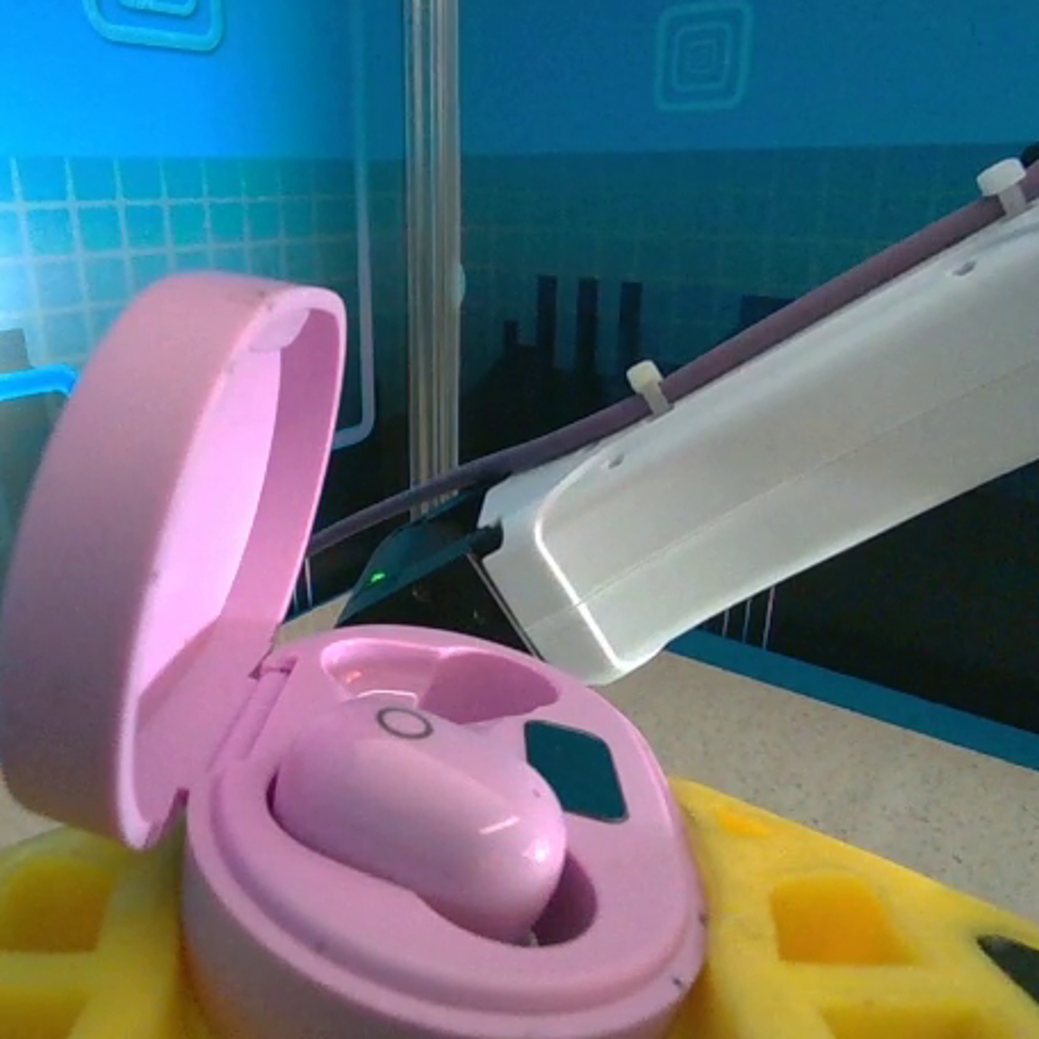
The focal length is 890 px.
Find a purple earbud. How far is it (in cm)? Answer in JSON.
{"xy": [393, 789], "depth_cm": 6.7}
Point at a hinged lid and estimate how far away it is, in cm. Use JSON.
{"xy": [174, 497], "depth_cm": 6.1}
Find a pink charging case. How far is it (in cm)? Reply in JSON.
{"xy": [108, 693], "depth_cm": 6.1}
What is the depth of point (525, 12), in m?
0.754
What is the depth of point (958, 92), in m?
0.581
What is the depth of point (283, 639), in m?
0.781
